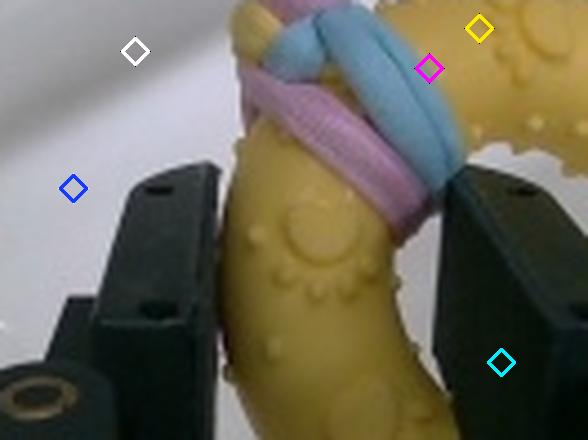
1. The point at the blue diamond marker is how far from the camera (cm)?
23.9 centimetres
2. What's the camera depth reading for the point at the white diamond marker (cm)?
24.7 centimetres
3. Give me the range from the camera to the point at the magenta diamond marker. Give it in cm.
9.9 centimetres
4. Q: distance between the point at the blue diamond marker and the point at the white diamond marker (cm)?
4.0 centimetres
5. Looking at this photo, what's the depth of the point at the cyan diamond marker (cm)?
8.5 centimetres
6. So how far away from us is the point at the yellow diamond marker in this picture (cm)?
10.1 centimetres
